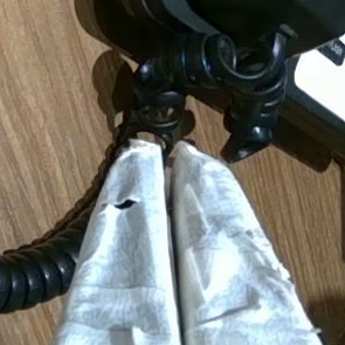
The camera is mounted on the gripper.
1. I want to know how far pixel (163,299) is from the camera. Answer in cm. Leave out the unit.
9.1
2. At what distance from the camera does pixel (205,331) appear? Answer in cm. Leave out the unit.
8.9
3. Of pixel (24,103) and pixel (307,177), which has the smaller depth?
pixel (24,103)
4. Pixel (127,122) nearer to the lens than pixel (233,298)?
No
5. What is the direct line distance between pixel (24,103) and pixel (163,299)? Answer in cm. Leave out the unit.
13.6
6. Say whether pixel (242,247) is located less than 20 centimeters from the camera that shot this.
Yes
